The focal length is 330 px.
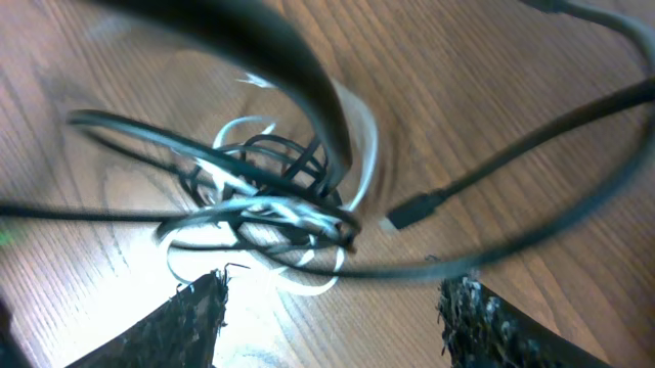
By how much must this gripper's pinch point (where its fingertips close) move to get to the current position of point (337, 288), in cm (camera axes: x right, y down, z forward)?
(1.1, 5.6, 18.7)

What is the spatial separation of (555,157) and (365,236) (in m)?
0.170

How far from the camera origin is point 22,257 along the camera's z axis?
31.1 centimetres

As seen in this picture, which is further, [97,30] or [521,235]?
[97,30]

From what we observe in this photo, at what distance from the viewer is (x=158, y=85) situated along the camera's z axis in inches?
12.25

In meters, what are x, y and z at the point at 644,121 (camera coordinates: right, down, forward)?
(0.262, -0.050, 0.270)

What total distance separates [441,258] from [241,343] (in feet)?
0.611

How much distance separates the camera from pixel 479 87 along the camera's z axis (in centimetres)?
28.4

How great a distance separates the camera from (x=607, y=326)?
0.260m

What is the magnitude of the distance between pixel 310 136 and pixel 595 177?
9.38 inches

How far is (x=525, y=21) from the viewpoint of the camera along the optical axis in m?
0.285

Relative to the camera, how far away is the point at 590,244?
26.6cm

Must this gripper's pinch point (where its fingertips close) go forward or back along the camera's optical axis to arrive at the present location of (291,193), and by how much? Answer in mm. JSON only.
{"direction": "forward", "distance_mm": 189}

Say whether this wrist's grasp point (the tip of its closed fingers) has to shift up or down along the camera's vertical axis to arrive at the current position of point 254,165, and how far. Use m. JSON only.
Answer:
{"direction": "up", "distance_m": 0.050}

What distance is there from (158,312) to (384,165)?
23.4 centimetres

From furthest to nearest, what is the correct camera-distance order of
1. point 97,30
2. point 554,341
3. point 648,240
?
point 97,30, point 648,240, point 554,341

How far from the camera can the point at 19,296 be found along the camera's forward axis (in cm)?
30.9

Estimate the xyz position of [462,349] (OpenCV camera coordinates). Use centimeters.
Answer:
(3.9, 4.7, 9.3)

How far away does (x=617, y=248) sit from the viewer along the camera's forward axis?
0.264 meters

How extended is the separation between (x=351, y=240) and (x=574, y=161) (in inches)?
7.73

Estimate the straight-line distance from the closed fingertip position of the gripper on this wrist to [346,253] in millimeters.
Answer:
191

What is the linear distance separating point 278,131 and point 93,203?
0.188m

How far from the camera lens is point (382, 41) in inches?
11.59

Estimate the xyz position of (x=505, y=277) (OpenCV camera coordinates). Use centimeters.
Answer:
(14.8, 7.8, 27.0)

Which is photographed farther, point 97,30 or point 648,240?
point 97,30

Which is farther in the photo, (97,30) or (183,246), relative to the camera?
(97,30)

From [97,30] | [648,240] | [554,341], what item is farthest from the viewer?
[97,30]
